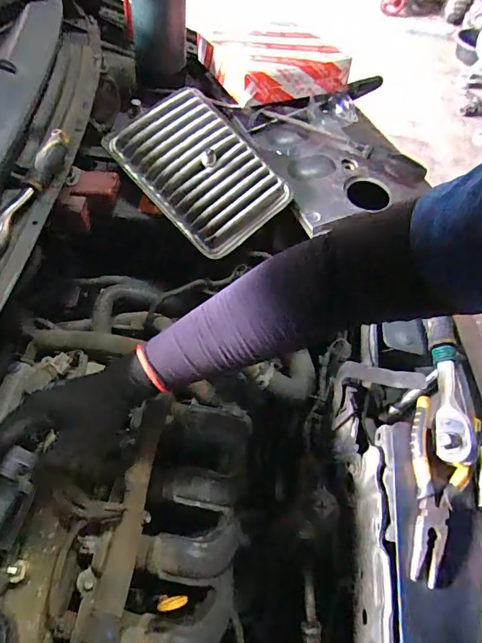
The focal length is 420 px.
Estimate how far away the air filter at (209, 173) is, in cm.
59.8
